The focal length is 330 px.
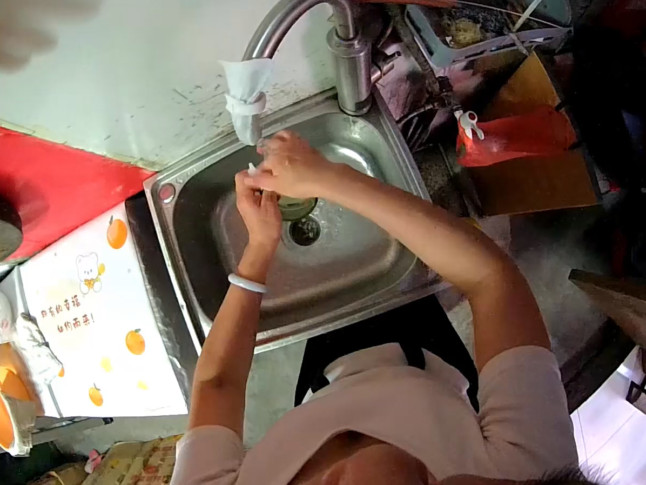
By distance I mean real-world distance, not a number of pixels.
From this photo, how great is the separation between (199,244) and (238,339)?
376mm

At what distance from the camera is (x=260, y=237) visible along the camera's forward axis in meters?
0.45

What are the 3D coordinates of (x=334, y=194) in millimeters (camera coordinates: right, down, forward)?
(13, -53, 365)

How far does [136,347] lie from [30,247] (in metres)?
0.41

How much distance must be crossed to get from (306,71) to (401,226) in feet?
0.94

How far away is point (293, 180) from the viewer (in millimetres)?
380

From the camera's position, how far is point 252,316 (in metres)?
0.43

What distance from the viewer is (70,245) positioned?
63.6cm

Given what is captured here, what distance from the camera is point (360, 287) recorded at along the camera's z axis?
28.04 inches

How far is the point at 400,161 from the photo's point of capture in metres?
0.54

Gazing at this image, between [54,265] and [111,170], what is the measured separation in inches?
15.39

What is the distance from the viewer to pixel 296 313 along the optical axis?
75.0 centimetres

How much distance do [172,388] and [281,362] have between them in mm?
772

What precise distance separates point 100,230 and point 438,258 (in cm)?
68.4

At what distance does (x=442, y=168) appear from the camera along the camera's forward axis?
1273mm

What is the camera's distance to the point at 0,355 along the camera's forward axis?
686mm

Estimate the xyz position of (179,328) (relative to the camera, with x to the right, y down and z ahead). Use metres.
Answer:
(-0.295, 0.181, 0.630)

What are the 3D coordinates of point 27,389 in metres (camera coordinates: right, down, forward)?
(-0.883, 0.464, 0.635)
